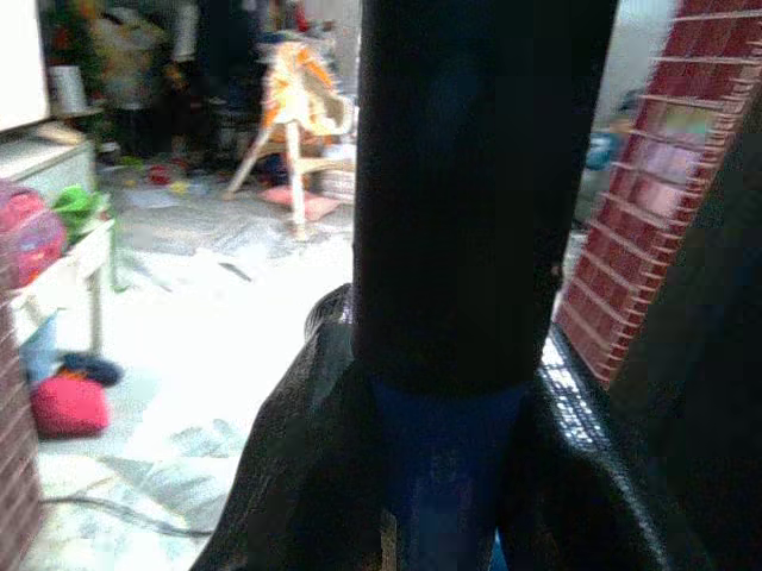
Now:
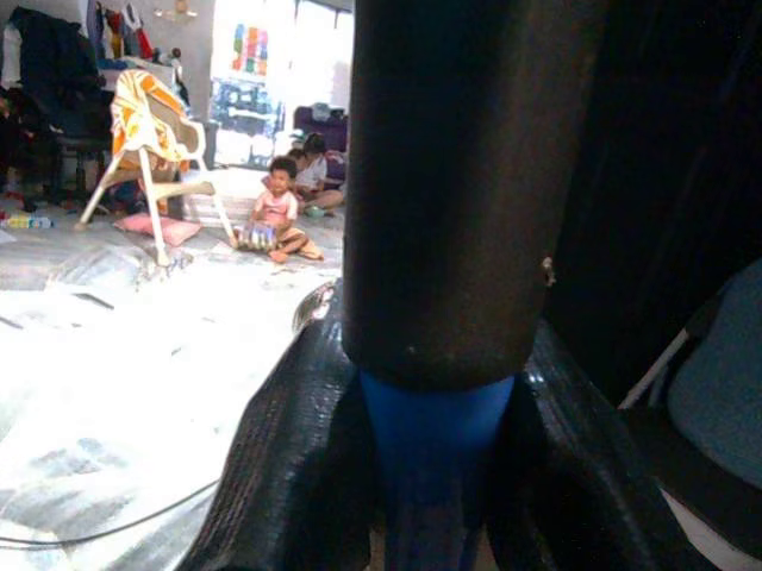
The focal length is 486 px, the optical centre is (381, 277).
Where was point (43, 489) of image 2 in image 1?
[178, 468]
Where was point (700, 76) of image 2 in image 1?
out of view
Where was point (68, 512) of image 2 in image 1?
[199, 497]
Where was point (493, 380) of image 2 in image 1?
on the gripper
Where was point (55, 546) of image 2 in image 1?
[184, 534]
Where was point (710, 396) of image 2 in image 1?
out of view
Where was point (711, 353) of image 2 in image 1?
out of view
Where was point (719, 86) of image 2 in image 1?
out of view
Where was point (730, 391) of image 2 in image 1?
out of view
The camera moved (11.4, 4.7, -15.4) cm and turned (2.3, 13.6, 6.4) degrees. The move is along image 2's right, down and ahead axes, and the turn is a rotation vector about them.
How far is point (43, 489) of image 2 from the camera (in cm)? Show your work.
In image 1: (178, 468)
Lens distortion: small
With the camera's turn undone = (178, 468) rotated by (-2.3, -13.6, -6.4) degrees = (48, 552)
Parallax in y = 552 - 489 = 63 px
Pixels from centre = 552 - 277 = 275 px
Depth = (focal length * move down - pixels from centre * move ahead) / parallax = (486 * 4.7 - 275 * (-15.4)) / 63 = (2284.2 - (-4235)) / 63 = 6519.2 / 63 = 103.5 cm
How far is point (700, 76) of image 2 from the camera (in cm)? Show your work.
In image 1: out of view, so can't triangulate
Depth: about 89.0 cm
